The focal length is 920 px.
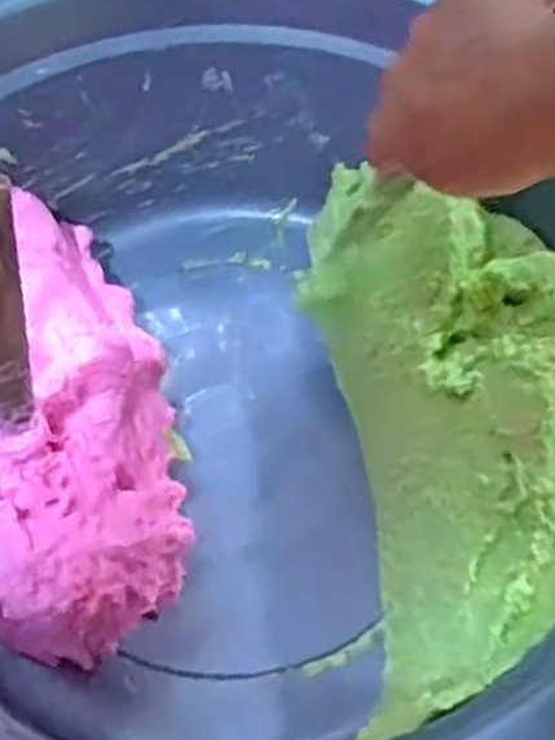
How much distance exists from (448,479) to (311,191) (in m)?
0.26

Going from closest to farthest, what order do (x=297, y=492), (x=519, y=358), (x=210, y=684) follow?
1. (x=519, y=358)
2. (x=210, y=684)
3. (x=297, y=492)

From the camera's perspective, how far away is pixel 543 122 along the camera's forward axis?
0.936ft

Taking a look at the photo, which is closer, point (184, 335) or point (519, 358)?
point (519, 358)

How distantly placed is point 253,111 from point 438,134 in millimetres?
254

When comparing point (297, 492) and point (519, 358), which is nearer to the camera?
point (519, 358)

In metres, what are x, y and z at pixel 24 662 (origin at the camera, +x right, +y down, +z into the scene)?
(-0.122, 0.139, 0.463)

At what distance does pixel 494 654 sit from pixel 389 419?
0.14 meters

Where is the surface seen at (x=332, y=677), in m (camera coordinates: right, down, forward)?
(0.026, 0.146, 0.465)

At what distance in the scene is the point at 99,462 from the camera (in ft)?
1.48

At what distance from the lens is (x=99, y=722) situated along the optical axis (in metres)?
0.44

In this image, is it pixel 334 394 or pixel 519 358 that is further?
pixel 334 394

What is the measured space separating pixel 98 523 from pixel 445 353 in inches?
7.19

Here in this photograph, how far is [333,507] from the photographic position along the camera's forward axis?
515 millimetres

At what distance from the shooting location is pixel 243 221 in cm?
60.4

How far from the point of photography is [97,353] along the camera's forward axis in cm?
45.9

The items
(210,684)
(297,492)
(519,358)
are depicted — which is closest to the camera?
(519,358)

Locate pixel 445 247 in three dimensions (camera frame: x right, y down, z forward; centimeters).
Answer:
(8.3, -6.0, 45.2)

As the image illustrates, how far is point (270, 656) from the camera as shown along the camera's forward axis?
0.47m

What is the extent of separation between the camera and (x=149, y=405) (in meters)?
0.49

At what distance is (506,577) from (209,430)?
0.667 ft

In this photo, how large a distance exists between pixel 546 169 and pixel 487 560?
174 mm

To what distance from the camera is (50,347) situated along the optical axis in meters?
0.46
